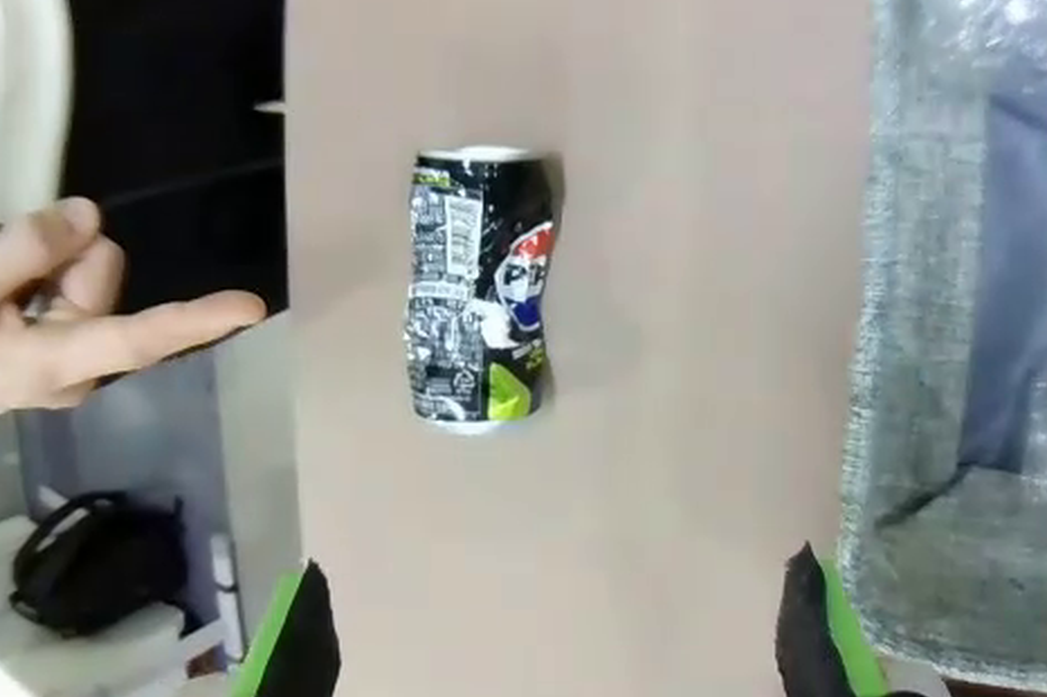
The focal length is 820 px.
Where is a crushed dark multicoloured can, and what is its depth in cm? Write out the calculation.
Pixel: (481, 288)
Edges: (476, 430), (487, 147)
Apparent size = sqrt((487 - 476)**2 + (430 - 147)**2) = 283 px
True size ~ 10.6 cm
Distance from the camera = focal length * true size / apparent size = 820 * 10.6 / 283 = 30.7 cm
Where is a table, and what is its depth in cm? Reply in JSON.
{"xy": [659, 156], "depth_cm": 30.0}
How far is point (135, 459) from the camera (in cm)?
203.6
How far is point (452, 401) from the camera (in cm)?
31.3
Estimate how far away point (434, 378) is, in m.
0.315
